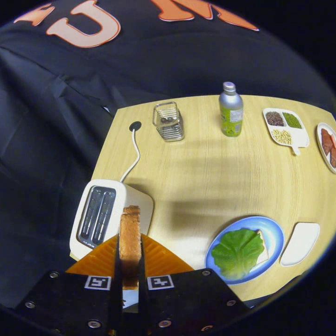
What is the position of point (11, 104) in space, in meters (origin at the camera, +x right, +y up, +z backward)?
(-0.788, 0.428, -0.415)

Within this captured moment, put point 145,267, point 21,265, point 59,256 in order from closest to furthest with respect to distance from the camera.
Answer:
1. point 145,267
2. point 21,265
3. point 59,256

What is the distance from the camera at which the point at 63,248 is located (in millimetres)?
590

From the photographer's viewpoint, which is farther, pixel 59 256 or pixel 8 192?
pixel 59 256

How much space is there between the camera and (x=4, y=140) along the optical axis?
0.404 meters

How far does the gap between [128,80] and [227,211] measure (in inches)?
31.13

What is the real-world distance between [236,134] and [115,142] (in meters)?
0.473

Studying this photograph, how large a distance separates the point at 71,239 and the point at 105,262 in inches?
10.74

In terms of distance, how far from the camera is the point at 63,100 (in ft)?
2.208

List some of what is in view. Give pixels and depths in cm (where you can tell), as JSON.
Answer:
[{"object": "wire basket", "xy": [168, 122]}, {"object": "wooden table", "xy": [200, 177], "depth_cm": 42.8}, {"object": "metal bottle", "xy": [231, 109], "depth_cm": 32.9}, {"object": "green lettuce leaf", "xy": [238, 253], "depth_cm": 27.8}, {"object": "white toaster", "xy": [107, 215], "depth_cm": 27.2}, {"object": "small white tray", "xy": [301, 242]}]

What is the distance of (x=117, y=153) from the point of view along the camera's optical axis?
1.905ft

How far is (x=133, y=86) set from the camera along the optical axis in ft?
2.306

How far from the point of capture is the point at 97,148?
0.986 meters

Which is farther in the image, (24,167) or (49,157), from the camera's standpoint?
(49,157)

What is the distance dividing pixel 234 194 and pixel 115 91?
0.871m

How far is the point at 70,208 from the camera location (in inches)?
28.46

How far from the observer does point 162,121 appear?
0.495 meters

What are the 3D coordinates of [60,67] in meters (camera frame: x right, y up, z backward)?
(-0.519, 0.657, -0.498)
